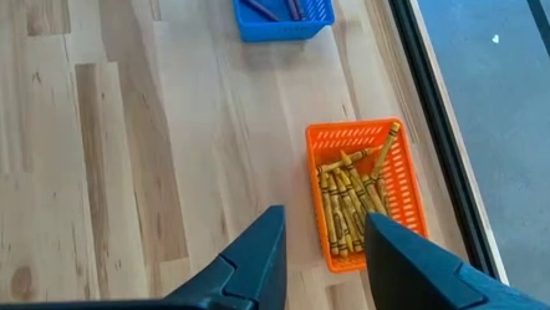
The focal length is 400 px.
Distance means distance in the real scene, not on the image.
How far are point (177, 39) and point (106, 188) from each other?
192mm

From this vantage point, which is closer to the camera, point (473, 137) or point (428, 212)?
point (428, 212)

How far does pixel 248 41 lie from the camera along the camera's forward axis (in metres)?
0.501

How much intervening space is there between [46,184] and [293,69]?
0.985ft

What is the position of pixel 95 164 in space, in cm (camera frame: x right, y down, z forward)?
(-18.7, 1.0, 43.0)

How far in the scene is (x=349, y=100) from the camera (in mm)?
504

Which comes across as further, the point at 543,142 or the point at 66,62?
the point at 543,142

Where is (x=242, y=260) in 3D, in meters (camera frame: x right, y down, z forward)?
(-0.006, 0.019, 0.074)

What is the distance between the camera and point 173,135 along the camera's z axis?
1.486 ft

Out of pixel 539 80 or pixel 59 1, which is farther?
pixel 539 80

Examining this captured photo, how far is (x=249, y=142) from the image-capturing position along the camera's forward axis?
0.466 meters

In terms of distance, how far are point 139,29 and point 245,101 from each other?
5.90 inches

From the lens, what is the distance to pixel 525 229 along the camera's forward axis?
4.881 feet

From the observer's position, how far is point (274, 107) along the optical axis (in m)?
0.484

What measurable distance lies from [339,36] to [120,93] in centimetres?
28.0

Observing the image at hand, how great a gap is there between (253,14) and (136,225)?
0.291 metres

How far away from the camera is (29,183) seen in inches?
16.28

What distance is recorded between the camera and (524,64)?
171.6 centimetres

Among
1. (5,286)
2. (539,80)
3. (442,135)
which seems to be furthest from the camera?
(539,80)

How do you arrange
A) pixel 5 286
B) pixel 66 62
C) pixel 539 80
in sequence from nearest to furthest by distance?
pixel 5 286, pixel 66 62, pixel 539 80

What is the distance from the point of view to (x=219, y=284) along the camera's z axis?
0.214ft

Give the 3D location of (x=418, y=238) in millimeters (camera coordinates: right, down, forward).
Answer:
(31, 18, 86)

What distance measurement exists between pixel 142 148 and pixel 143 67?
9.6 cm
